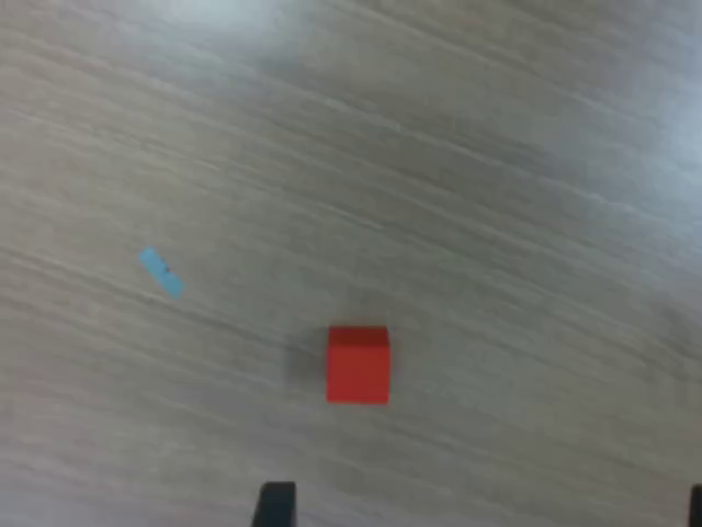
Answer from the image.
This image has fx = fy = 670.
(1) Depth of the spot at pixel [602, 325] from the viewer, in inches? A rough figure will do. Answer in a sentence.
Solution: The distance from the camera to the spot at pixel [602, 325] is 11 in.
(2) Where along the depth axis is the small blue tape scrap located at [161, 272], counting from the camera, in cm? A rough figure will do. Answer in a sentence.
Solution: In camera coordinates, the small blue tape scrap located at [161, 272] has a depth of 29 cm.
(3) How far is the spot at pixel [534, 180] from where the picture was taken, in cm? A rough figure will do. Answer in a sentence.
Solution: The spot at pixel [534, 180] has a depth from the camera of 28 cm.
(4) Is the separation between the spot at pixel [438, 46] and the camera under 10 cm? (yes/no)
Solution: no
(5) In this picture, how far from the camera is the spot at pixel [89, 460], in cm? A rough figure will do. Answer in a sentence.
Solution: Measured from the camera, the spot at pixel [89, 460] is 30 cm away.
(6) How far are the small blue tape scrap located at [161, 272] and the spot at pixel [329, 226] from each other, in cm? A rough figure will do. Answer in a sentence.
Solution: From the small blue tape scrap located at [161, 272] to the spot at pixel [329, 226] it is 7 cm.
